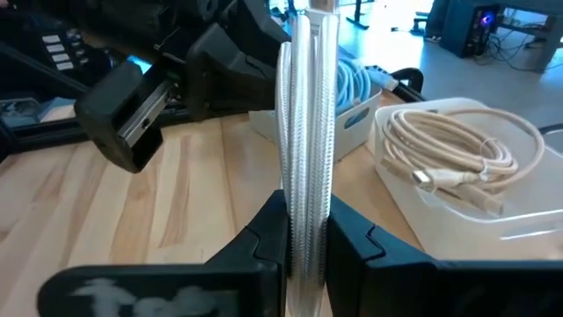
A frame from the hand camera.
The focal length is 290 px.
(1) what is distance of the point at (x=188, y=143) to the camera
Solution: 485 mm
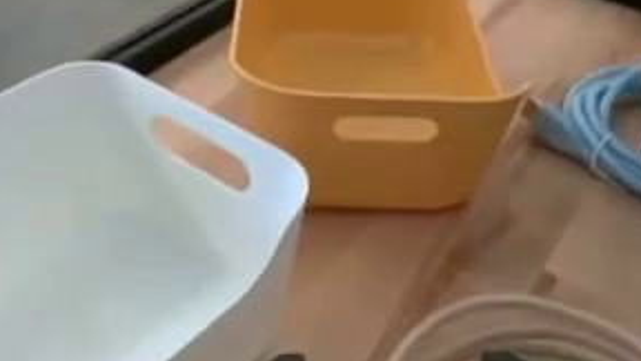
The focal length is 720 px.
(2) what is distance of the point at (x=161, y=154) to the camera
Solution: 334 mm
